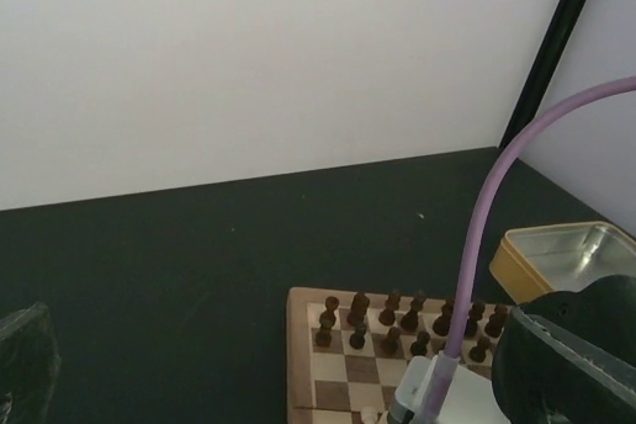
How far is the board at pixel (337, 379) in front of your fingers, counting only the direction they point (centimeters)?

24.5

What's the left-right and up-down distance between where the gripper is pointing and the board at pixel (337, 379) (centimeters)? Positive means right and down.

[5.1, 28.9]

